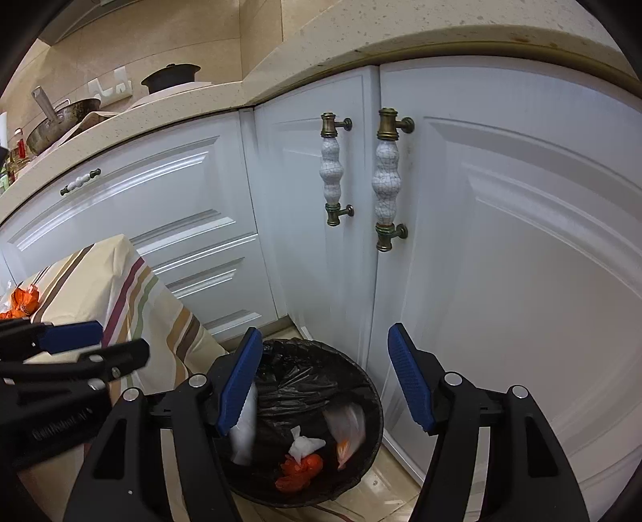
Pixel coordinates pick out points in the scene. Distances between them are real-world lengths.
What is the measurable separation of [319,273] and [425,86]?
1.082ft

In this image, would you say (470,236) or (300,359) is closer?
(470,236)

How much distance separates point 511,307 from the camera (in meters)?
0.130

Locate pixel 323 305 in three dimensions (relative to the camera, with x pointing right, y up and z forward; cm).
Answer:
(-0.1, -6.6, 45.4)

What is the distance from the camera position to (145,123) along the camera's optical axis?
32.5 centimetres

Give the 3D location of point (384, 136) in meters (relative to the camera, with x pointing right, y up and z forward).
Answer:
(0.042, 0.093, 0.151)

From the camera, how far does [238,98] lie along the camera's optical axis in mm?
401

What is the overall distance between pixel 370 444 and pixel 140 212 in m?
0.606

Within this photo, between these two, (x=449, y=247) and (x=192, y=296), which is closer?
(x=449, y=247)

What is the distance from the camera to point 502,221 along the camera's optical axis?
0.121 meters

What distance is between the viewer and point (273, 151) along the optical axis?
42.8cm

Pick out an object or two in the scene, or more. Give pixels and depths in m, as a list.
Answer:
- blurred white wrapper [245, 430]: 0.306 m
- countertop [169, 108]: 0.336 m

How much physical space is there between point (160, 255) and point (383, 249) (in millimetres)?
530

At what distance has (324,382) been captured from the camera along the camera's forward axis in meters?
0.377

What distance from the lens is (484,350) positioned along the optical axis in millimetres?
160

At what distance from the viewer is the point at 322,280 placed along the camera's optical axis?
0.414 m

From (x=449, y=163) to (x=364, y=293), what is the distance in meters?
0.195

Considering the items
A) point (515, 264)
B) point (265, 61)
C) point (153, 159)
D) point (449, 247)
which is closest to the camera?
point (515, 264)
